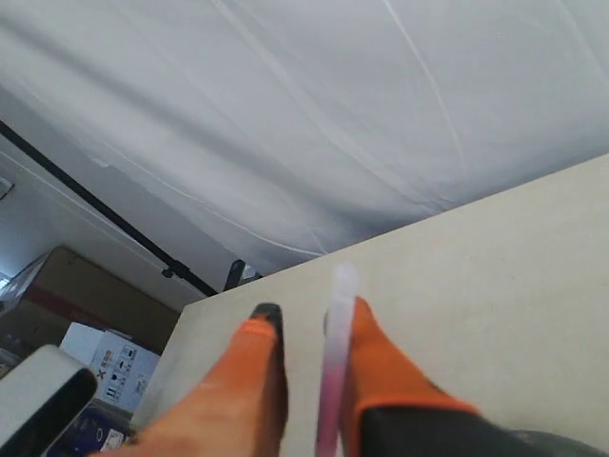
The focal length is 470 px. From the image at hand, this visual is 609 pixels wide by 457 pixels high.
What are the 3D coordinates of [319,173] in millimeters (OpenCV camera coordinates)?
(23, -44, 680)

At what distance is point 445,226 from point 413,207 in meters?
0.061

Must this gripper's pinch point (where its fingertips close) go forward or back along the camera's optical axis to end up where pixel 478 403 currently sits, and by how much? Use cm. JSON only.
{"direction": "forward", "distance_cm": 33.4}

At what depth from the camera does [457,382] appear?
48.2cm

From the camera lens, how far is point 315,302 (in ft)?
2.338

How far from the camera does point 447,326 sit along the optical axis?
1.753ft

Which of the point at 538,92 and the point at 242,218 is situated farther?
the point at 242,218

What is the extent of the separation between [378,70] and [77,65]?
41.0 cm

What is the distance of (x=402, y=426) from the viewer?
0.218 ft

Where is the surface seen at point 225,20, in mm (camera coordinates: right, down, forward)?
(-88, -205, 529)

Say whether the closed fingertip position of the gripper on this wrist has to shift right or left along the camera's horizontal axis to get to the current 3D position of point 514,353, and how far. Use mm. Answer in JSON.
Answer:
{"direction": "right", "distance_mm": 205}

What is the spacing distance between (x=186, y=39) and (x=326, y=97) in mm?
181

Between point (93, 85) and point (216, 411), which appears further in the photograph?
point (93, 85)

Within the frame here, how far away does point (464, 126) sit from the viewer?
1.840ft

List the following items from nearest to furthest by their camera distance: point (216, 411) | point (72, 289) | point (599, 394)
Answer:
1. point (216, 411)
2. point (599, 394)
3. point (72, 289)

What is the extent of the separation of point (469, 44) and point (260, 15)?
0.222 meters

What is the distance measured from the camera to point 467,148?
58.3 centimetres

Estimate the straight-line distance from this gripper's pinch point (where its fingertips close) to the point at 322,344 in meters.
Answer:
0.548

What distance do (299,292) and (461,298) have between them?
284mm

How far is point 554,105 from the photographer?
1.683 feet

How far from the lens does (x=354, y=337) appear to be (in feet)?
0.315

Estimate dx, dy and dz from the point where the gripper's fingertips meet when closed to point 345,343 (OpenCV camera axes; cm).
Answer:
(0.7, -0.6, -2.7)

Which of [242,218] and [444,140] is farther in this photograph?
[242,218]

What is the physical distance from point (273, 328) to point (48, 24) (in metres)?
0.653

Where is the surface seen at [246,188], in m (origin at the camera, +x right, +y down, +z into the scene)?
(-0.090, -0.025, 0.746)

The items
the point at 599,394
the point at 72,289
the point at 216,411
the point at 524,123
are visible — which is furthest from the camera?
the point at 72,289

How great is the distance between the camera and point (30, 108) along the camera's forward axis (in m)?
0.741
